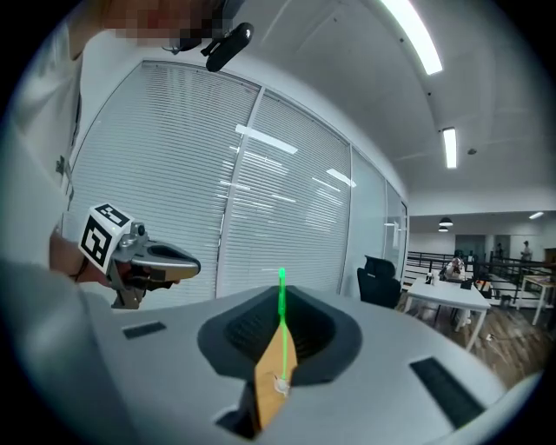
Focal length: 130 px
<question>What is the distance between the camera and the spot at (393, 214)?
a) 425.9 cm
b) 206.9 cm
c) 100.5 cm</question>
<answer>b</answer>
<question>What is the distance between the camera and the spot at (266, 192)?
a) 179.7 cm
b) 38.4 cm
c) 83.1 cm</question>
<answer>c</answer>
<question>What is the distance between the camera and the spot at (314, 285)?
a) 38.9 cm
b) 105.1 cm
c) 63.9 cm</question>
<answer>b</answer>
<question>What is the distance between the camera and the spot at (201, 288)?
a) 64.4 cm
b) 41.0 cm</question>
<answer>a</answer>
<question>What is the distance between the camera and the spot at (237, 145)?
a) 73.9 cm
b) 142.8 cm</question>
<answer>a</answer>
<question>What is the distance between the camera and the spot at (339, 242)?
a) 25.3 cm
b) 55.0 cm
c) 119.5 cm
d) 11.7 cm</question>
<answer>c</answer>
